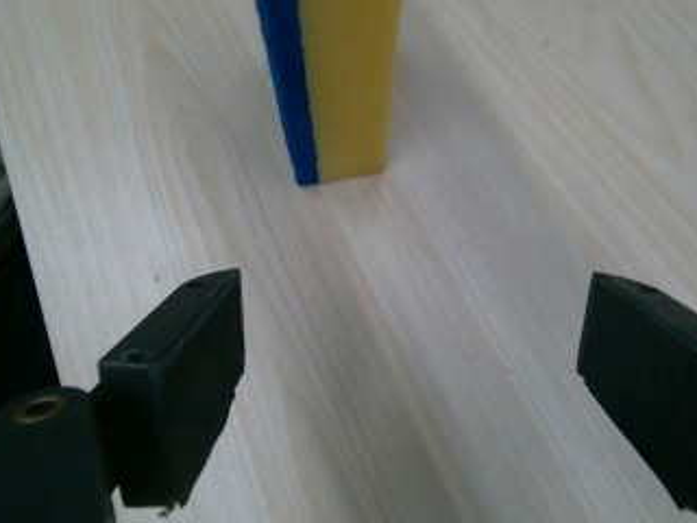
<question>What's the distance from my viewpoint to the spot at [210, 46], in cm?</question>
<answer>20.5 cm</answer>
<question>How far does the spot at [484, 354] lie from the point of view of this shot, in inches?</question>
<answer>6.2 in</answer>
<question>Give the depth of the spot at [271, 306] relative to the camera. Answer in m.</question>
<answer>0.165 m</answer>
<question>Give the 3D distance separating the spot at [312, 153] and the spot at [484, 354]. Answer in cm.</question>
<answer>9.0 cm</answer>
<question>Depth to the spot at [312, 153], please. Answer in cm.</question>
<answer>16.4 cm</answer>
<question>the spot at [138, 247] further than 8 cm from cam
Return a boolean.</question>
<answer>True</answer>
